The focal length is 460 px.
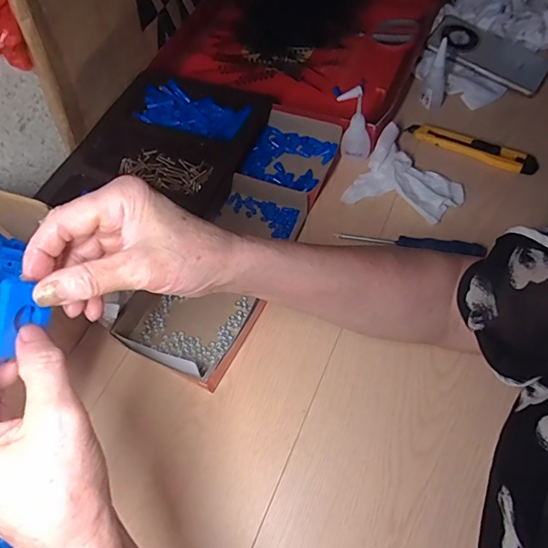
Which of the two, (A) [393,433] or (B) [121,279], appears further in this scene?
(A) [393,433]

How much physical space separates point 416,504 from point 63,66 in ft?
1.85

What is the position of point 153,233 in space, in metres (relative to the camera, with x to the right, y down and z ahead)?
(-0.076, -0.026, 0.288)

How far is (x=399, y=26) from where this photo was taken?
2.315ft

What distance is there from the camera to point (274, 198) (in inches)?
21.68

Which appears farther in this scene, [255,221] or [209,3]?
[209,3]

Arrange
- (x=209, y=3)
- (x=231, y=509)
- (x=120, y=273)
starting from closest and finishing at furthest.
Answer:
(x=120, y=273), (x=231, y=509), (x=209, y=3)

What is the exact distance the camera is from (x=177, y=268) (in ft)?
0.95

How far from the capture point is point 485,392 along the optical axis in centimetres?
42.4

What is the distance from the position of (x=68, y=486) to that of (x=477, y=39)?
742 mm

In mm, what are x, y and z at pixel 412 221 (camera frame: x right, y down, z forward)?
(162, -62, 537)

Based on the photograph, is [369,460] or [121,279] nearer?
[121,279]

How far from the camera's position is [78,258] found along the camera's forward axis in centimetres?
31.8

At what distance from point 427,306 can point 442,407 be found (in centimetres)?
11.0

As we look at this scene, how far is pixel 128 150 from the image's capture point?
1.999 feet

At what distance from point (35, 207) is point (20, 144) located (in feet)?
0.51

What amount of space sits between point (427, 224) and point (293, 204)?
0.520 ft

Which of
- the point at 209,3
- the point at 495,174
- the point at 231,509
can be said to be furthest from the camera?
the point at 209,3

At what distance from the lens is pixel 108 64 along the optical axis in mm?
577

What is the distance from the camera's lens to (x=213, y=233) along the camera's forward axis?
0.30 meters

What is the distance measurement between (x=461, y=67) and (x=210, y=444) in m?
0.59

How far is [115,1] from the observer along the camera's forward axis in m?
0.56

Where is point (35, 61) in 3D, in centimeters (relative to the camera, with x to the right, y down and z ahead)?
(-24.6, -22.0, 47.3)
